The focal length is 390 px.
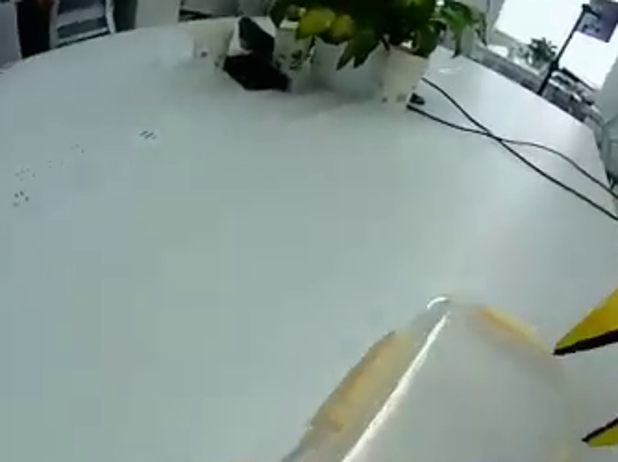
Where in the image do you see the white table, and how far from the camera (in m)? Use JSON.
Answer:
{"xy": [91, 261], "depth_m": 0.267}

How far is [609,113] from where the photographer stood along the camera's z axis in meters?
3.324

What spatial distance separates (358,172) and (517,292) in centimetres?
21.9

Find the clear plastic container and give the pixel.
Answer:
(417, 453)

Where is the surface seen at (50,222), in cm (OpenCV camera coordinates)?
(-22.6, -1.7, 28.9)

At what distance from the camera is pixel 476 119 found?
770 mm

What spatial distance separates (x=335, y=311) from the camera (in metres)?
0.277

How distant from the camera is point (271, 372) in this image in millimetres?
229

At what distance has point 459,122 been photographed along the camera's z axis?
70.6 cm

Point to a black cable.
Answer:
[535,152]

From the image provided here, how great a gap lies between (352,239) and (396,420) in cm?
17.0

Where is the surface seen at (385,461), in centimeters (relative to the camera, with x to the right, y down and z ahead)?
(4.2, 13.2, 19.4)

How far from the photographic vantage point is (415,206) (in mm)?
418

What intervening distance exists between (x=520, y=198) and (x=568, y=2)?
4.685m

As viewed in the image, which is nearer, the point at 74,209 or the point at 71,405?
the point at 71,405

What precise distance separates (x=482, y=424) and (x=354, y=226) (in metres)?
0.207

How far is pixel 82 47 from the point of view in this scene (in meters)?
0.709

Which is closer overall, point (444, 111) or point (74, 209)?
point (74, 209)

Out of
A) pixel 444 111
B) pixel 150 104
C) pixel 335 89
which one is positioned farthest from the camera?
pixel 444 111

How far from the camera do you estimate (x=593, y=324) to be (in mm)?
145
